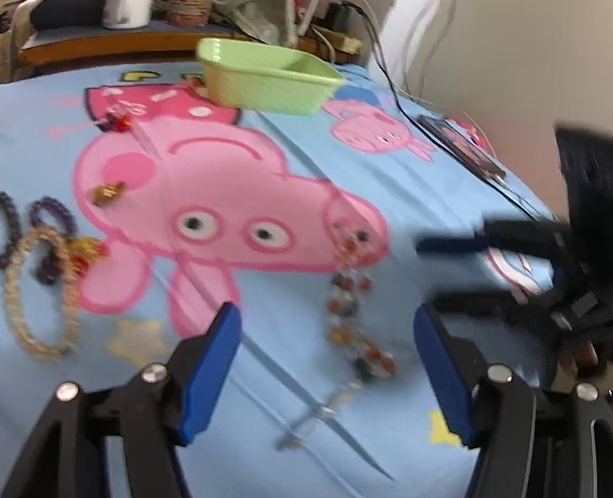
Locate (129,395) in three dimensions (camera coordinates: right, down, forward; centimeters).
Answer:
(-4.5, 3.7, 6.7)

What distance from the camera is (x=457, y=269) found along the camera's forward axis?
236 millimetres

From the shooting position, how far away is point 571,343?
117mm

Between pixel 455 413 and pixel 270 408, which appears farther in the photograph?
pixel 270 408

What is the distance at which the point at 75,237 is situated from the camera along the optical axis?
0.155 m

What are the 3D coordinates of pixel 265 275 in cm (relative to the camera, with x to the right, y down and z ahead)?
(-2.3, 1.5, 18.1)

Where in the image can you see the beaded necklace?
(351, 321)

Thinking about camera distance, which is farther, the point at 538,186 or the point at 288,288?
the point at 538,186

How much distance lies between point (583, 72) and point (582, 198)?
508 millimetres

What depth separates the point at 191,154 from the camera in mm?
241

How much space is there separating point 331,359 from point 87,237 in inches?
5.73

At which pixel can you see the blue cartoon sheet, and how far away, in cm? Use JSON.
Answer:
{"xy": [269, 479], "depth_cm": 10.8}

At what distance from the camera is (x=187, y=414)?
68mm

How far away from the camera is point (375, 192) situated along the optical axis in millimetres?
277

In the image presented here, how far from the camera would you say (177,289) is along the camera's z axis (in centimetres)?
15.8

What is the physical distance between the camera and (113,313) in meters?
0.135

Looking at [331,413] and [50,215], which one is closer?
[331,413]

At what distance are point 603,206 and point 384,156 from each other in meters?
0.242

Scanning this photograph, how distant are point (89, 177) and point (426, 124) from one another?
46.9 cm
